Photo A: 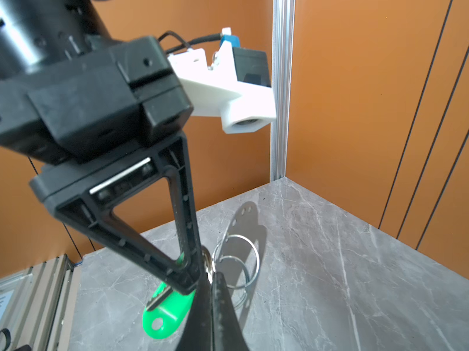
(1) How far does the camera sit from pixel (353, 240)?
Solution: Approximately 20.4 inches.
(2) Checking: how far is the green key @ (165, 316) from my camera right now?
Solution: Somewhere near 4.2 inches.
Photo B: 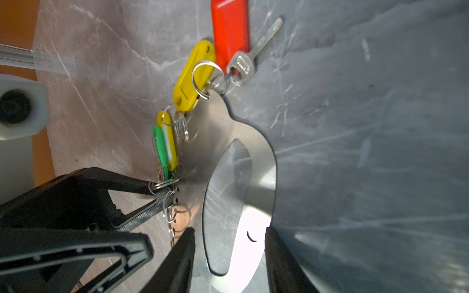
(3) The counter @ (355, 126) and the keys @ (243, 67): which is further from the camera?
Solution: Looks like the keys.
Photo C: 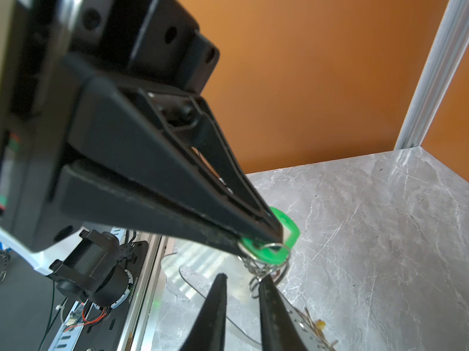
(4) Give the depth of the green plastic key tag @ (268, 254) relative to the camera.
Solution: Maybe 3.0 inches.
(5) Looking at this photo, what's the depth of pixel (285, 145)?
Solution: The depth is 22.9 inches.
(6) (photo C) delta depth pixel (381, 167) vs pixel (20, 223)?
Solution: Around 17.5 inches deeper.
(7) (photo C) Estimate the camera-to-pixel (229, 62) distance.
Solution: Somewhere near 17.6 inches.
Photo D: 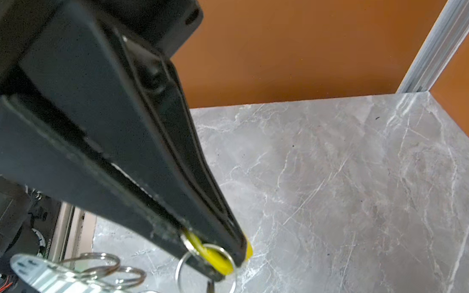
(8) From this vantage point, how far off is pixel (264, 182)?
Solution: I'd estimate 19.7 inches.
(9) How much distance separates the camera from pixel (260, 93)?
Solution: Its depth is about 25.9 inches.
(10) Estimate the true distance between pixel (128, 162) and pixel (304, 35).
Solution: My estimate is 22.3 inches.
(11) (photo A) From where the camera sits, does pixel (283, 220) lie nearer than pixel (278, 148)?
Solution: yes
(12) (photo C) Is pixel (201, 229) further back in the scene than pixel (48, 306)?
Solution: no
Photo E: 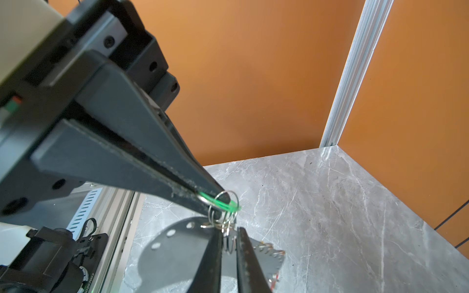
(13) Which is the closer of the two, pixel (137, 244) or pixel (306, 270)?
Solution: Pixel (306, 270) is closest.
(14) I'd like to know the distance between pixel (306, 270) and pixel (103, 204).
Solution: It comes to 21.1 inches.
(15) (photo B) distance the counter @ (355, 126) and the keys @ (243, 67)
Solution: I get 2.3 inches.
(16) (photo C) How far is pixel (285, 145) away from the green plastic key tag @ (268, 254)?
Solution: Roughly 21.1 inches.
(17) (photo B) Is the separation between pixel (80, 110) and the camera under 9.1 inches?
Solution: no
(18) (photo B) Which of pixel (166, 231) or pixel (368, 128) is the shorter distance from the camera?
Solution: Pixel (368, 128), by the look of it.
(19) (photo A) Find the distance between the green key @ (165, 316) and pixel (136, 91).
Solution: It comes to 4.2 inches.
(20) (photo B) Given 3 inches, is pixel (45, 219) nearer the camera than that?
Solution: no
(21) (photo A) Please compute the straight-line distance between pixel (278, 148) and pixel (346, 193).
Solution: Roughly 10.1 inches in a straight line.
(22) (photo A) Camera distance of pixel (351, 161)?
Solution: Approximately 21.8 inches.
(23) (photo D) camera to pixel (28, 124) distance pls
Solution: It's about 2.6 inches away.
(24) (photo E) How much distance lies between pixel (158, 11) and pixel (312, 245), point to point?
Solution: It comes to 23.6 inches.
